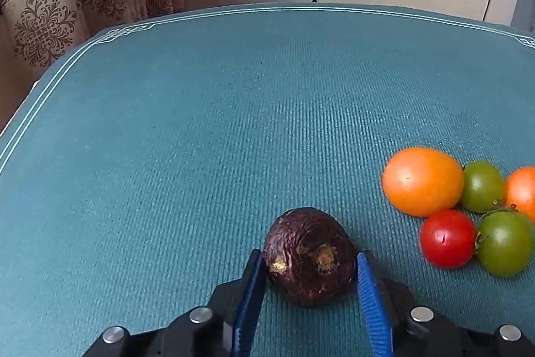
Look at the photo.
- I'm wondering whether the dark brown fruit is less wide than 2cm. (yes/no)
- no
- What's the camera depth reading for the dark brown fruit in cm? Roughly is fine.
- about 11cm
